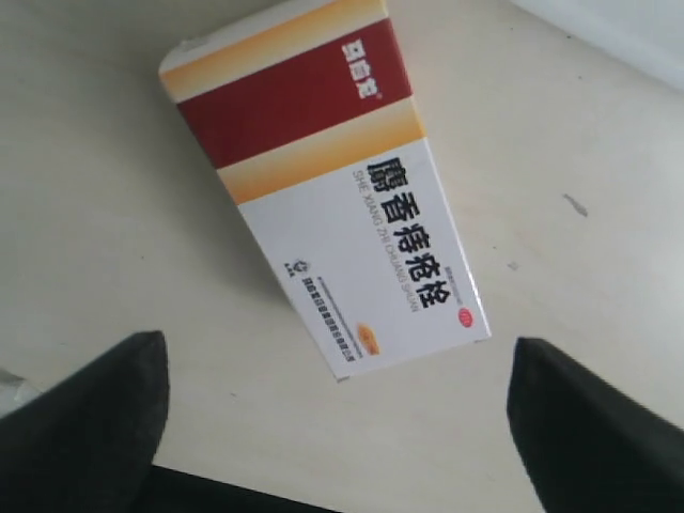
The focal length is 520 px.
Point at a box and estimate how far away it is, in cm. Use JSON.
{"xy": [293, 96], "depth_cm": 13.3}
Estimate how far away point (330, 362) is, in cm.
18.7
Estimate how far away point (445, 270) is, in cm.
16.4
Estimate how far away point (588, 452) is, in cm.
8.7
